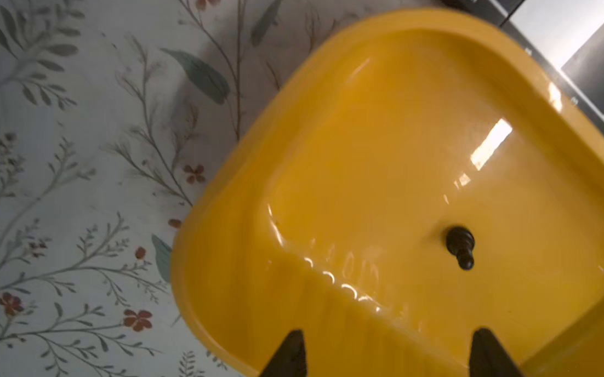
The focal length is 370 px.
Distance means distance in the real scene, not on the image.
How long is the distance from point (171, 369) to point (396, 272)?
0.17 metres

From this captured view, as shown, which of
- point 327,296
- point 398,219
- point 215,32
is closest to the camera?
point 215,32

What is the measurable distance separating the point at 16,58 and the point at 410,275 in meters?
0.22

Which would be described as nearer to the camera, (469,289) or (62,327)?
(469,289)

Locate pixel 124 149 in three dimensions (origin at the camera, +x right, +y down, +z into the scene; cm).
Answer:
(-8.9, -2.1, 21.8)

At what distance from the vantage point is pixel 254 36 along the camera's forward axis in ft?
0.58

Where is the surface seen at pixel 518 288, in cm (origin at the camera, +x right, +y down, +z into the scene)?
(12.9, 5.7, 20.4)

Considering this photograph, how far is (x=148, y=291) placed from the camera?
262mm

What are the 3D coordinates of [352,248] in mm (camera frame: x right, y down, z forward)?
(30, 31, 214)

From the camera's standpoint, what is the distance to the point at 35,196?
24.3 cm

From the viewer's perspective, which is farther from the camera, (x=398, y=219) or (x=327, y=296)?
(x=327, y=296)

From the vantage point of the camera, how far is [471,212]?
18.7 centimetres

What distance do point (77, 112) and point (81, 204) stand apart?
5.2cm

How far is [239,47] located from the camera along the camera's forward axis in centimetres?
18.0

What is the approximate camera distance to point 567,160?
0.16m

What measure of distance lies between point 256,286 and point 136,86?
109 millimetres

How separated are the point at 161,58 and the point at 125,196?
7.9 cm

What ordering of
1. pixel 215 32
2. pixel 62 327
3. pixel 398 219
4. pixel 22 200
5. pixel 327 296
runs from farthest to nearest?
pixel 62 327, pixel 22 200, pixel 327 296, pixel 398 219, pixel 215 32

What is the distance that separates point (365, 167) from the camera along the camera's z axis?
0.620ft

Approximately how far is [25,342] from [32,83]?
0.17 m

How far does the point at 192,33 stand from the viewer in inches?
7.16

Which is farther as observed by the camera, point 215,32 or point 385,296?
point 385,296

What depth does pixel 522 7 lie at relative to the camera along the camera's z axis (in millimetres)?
129
